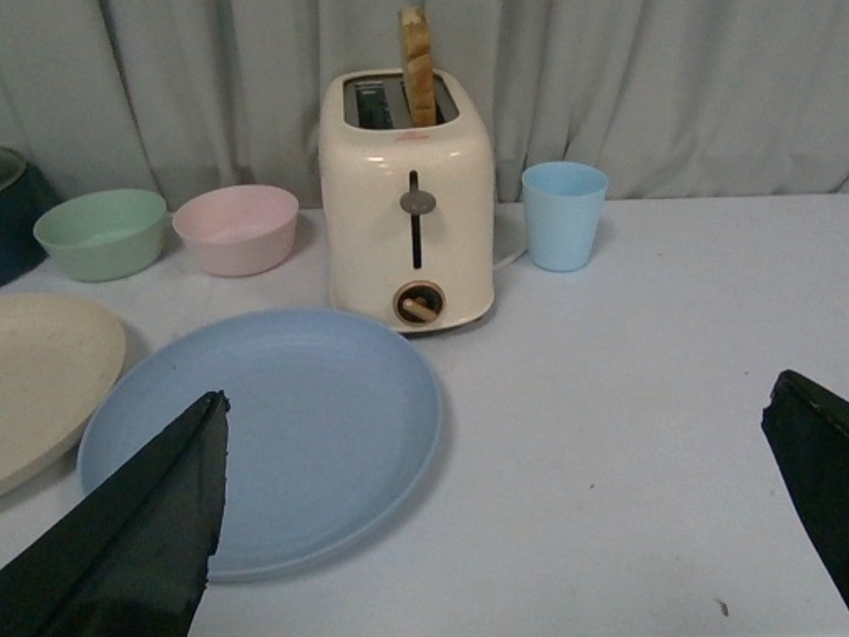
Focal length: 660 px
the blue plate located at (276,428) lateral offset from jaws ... Left 104mm.
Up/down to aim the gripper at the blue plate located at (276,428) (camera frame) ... Down.
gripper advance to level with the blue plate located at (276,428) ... 248mm.
